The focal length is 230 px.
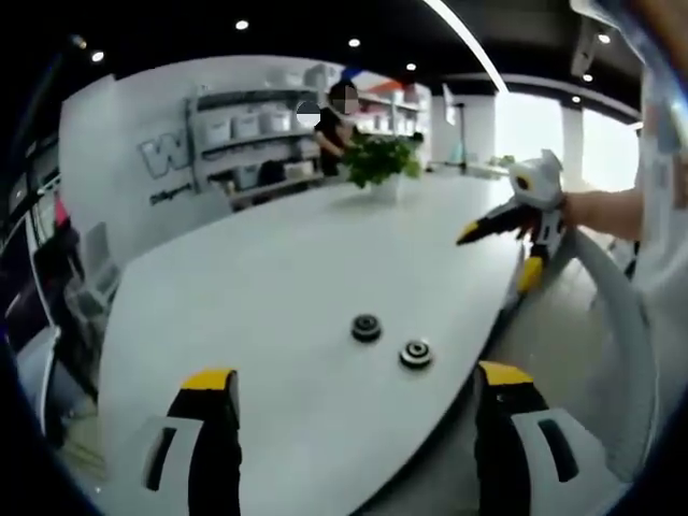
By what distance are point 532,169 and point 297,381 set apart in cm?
40.4

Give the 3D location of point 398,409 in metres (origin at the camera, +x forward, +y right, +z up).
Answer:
(0.217, 0.053, -0.163)

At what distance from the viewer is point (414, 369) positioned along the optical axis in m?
0.263

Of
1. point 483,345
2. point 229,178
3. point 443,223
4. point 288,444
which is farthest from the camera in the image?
point 229,178

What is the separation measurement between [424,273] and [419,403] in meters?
0.283

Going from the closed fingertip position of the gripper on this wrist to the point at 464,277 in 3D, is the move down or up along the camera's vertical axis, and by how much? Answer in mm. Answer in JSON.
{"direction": "up", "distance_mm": 31}

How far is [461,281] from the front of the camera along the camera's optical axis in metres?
0.418

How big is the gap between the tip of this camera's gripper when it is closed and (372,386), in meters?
0.161

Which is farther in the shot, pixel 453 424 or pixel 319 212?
pixel 319 212

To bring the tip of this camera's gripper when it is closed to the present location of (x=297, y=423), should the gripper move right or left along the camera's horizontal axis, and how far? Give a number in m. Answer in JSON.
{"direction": "left", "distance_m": 0.065}

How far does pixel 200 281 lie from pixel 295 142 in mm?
2679

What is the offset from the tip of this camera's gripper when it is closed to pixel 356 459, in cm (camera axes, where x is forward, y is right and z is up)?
(5.2, 0.1, -13.7)

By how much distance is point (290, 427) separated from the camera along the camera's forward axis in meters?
0.202

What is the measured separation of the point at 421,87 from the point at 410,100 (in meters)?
0.852

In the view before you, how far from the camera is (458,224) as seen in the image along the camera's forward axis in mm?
690

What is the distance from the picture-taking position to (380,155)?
841mm

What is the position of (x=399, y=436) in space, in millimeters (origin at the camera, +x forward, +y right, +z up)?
(187, 50, -181)

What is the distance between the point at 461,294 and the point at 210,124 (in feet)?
7.564

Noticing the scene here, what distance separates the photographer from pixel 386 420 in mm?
206

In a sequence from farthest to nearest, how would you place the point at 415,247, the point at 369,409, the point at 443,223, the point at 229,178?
1. the point at 229,178
2. the point at 443,223
3. the point at 415,247
4. the point at 369,409

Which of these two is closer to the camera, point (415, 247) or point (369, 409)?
point (369, 409)

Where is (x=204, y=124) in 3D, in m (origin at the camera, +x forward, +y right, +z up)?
(1.476, -1.342, 1.285)

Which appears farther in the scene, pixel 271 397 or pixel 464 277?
pixel 464 277

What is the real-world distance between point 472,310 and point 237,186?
2.429 meters

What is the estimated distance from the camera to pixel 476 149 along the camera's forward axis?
411.5 centimetres

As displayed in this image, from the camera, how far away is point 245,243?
2.259ft

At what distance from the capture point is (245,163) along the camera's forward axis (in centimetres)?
231.0
